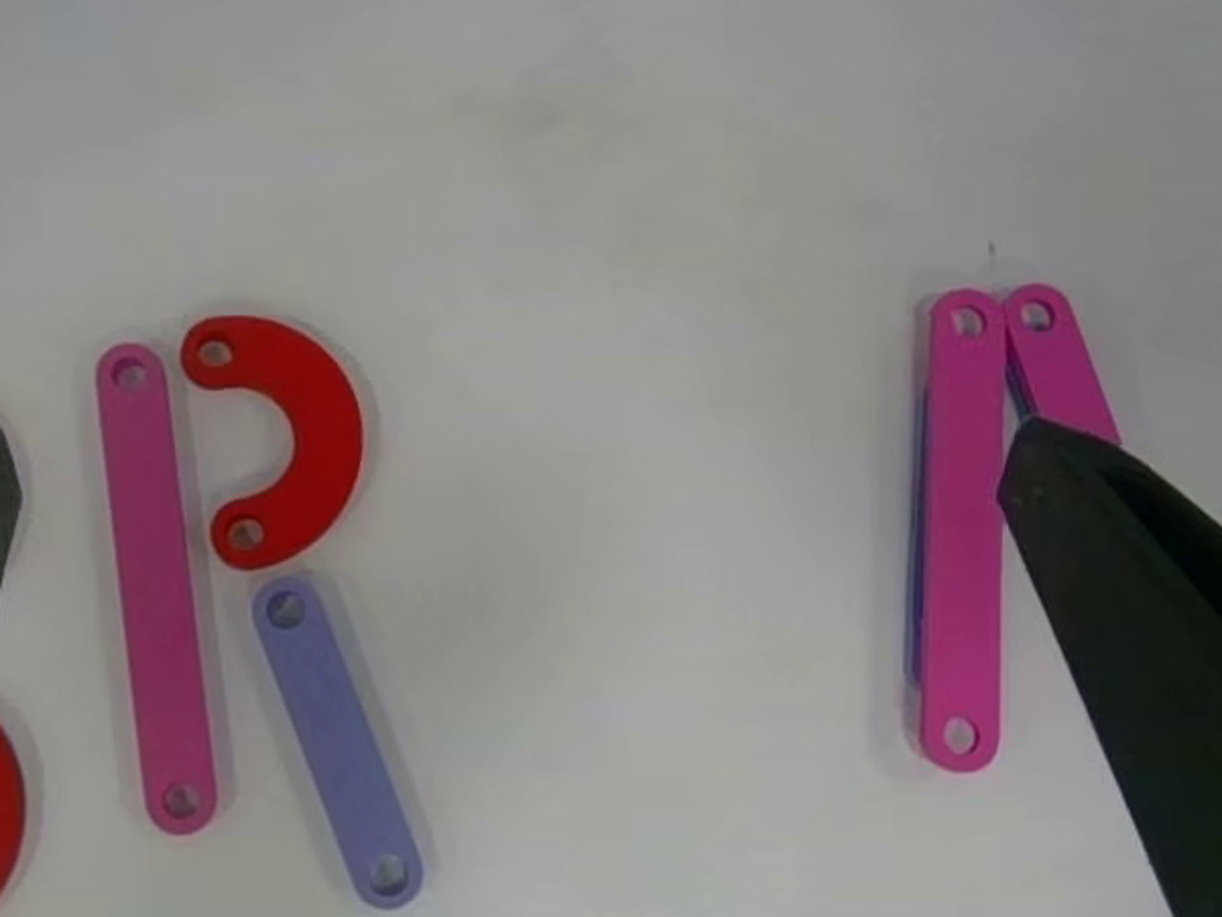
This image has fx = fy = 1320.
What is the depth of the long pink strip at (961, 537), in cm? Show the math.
Physical span ≈ 13.0 cm
Edge pixels: (957, 769), (966, 291)
Span in pixels = √((966 - 957)² + (769 - 291)²) = 478 px
Depth = focal length × physical span / span in pixels = 1320 × 13.0 / 478 = 35.9 cm
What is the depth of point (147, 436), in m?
0.348
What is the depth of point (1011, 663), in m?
0.347
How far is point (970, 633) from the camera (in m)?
0.340
